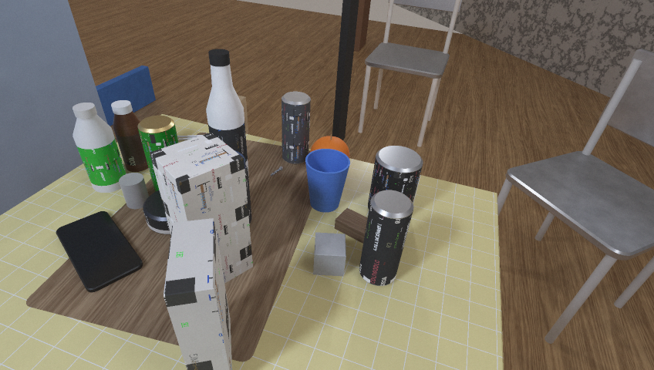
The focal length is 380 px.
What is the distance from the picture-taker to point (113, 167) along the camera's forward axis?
0.633 meters

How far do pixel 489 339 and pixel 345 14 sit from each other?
1644mm

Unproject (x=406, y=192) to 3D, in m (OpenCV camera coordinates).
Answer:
(0.125, 0.011, 0.591)

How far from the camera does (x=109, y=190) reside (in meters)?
0.648

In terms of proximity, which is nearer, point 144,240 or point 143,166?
point 144,240

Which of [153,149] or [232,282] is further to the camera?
[153,149]

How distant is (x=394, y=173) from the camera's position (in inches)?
22.41

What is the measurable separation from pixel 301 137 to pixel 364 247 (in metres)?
0.288

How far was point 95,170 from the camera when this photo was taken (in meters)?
0.620

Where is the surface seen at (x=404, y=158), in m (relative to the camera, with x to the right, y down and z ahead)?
(0.121, -0.041, 0.589)

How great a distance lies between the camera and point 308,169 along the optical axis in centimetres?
59.7

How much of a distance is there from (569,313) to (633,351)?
0.340 m

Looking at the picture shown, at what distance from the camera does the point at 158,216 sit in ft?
1.837

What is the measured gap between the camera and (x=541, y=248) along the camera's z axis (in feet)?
5.499

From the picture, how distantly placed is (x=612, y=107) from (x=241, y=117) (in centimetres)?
134.2

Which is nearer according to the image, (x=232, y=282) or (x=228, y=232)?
(x=228, y=232)

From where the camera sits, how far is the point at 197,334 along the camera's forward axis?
0.334m
